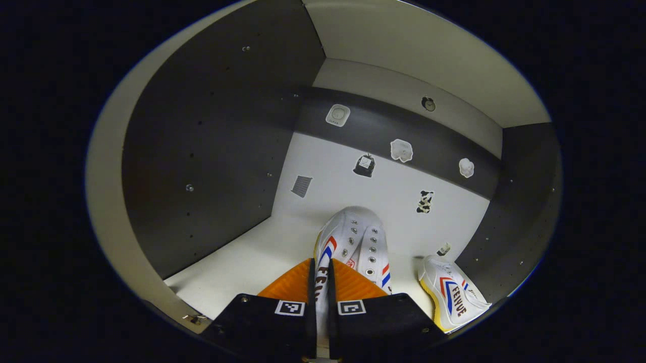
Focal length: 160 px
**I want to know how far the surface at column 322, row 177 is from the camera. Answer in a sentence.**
The surface at column 322, row 177 sits 294 millimetres from the camera.

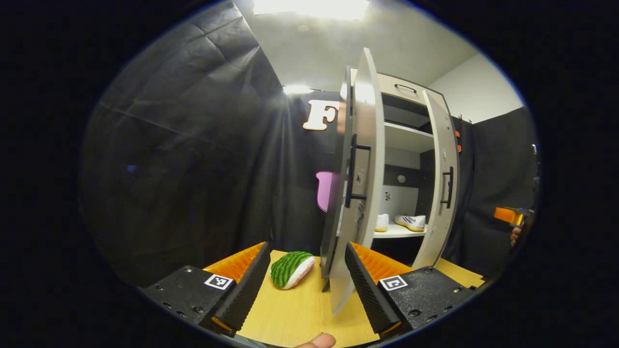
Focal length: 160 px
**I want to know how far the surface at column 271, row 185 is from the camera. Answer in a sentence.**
The surface at column 271, row 185 sits 1003 millimetres from the camera.

